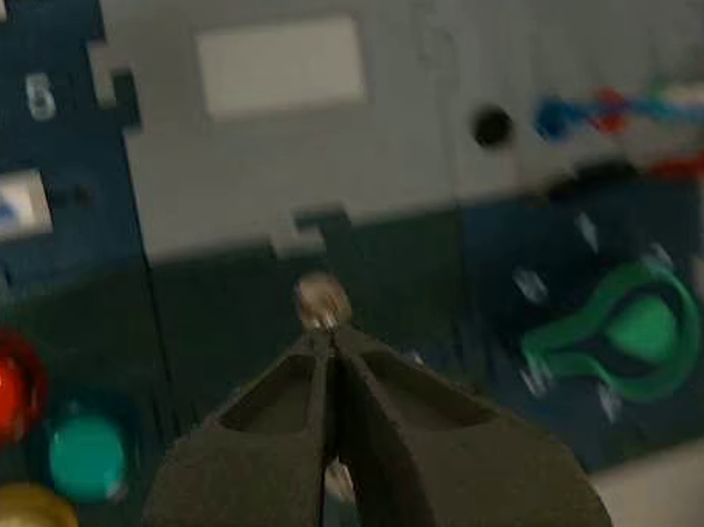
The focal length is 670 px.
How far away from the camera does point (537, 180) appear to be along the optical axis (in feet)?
0.754

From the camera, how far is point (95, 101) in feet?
0.581

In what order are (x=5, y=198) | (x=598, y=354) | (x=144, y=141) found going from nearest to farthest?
(x=5, y=198) → (x=144, y=141) → (x=598, y=354)

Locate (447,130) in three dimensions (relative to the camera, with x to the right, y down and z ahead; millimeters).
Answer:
(30, -43, 216)

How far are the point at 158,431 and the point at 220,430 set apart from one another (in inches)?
4.60

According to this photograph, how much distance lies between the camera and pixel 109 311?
185 millimetres

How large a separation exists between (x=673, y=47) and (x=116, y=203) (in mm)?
197

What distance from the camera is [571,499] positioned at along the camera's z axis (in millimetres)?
76

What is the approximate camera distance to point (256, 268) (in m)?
0.199

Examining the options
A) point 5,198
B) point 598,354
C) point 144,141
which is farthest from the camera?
point 598,354

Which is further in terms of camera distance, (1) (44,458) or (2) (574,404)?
(2) (574,404)

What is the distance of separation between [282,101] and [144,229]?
0.055 m

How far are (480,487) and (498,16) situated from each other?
0.178 m

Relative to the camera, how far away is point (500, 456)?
84 millimetres

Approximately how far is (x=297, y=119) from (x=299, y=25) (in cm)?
2.8

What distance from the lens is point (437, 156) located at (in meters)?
0.216

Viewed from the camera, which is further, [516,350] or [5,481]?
[516,350]

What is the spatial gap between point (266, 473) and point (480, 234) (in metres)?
0.159

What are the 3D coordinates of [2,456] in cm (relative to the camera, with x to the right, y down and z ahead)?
(-9.7, 5.4, 17.8)

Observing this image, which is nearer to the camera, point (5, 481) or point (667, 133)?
point (5, 481)

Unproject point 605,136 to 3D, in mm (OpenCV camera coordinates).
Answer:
(86, -44, 237)

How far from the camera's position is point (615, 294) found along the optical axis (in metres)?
0.221

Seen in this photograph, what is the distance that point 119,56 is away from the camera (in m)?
0.178
